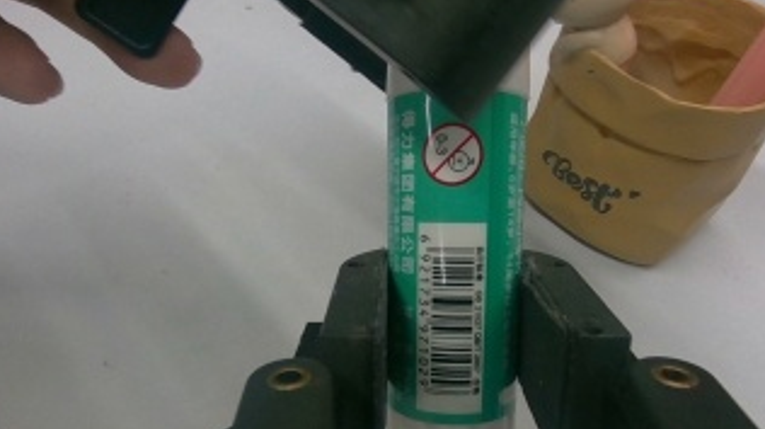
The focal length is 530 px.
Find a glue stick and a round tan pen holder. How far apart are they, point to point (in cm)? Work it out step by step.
Glue stick: pixel (453, 158), depth: about 8.2 cm
Round tan pen holder: pixel (640, 153), depth: about 16.5 cm
Gap across the image: about 6.9 cm
Depth gap = 16.5 - 8.2 = 8.3 cm
Distance = sqrt(gap across the image^2 + depth gap^2) = sqrt(6.9^2 + 8.3^2) = 10.8 cm
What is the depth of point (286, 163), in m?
0.247
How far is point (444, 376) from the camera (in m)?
0.088
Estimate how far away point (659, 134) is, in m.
0.156
